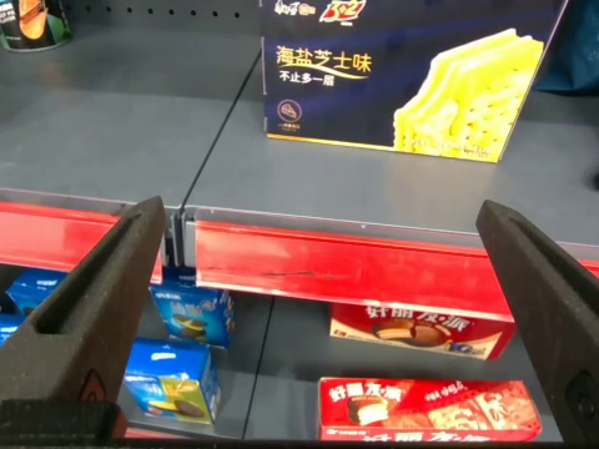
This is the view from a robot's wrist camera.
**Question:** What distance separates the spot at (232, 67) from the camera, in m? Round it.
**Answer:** 0.40 meters.

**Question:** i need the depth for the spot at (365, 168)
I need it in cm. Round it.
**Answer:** 27 centimeters.

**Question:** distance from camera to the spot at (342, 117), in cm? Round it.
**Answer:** 28 centimeters.

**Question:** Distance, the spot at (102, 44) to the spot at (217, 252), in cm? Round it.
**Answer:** 33 centimeters.

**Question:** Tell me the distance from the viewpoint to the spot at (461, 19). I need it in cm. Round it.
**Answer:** 23 centimeters.

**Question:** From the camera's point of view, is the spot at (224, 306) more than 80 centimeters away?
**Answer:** No.

